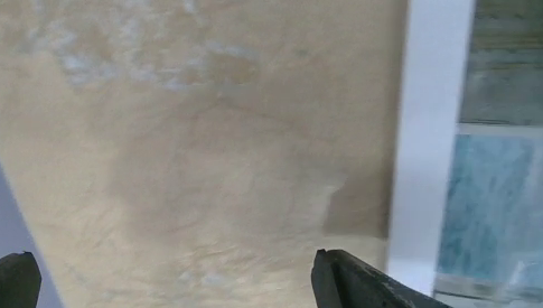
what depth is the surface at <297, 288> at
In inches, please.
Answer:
6.9 in
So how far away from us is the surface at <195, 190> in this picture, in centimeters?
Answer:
17.0 cm
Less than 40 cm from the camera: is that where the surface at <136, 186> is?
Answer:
yes
